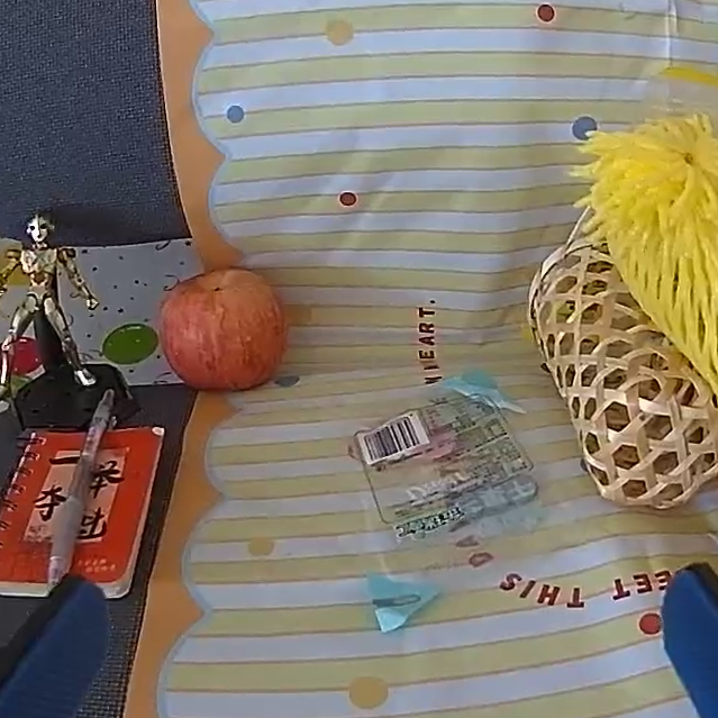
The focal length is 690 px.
Question: Jaw opening for the apple at column 219, row 319?
Answer: 7.5 cm.

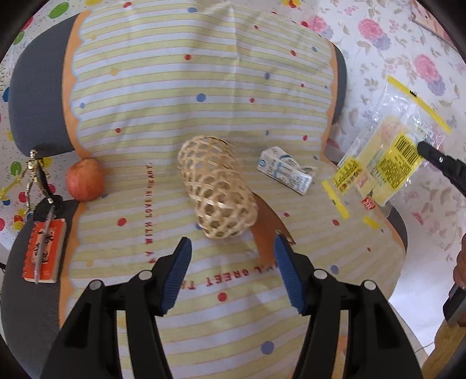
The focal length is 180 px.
Question: Jaw opening for the woven bamboo basket at column 225, row 208?
Answer: 6.4 cm.

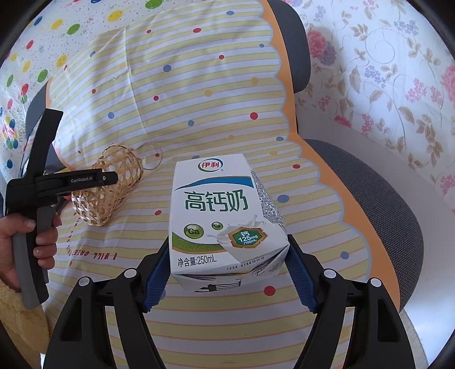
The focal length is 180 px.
Question: Jaw opening for the white milk carton at column 228, row 237?
Answer: 6.9 cm.

